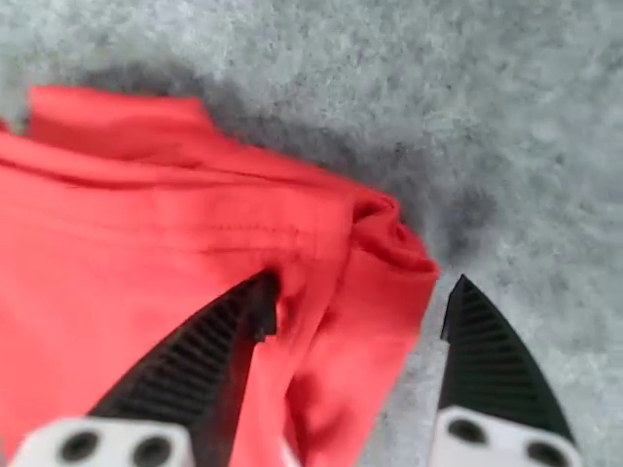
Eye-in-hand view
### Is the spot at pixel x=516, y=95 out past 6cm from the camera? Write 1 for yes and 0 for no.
1

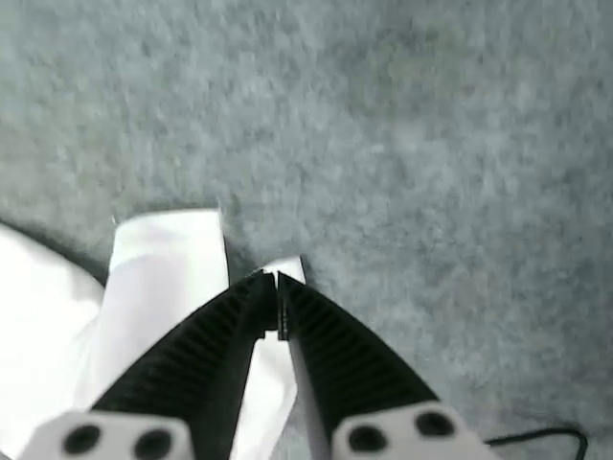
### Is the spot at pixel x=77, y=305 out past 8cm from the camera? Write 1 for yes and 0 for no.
1

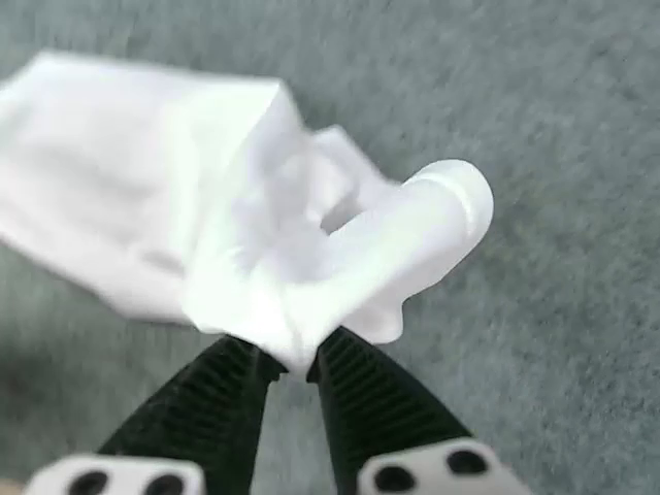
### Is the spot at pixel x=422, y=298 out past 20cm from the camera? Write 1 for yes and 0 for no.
1

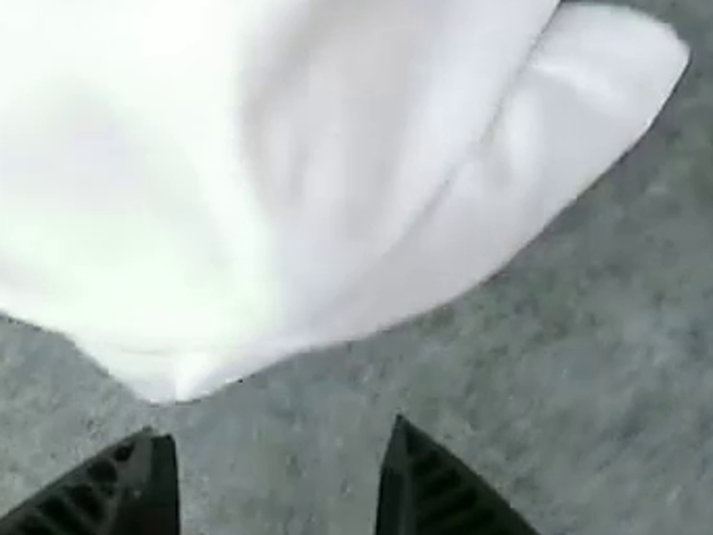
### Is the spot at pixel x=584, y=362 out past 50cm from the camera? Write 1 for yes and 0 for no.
0

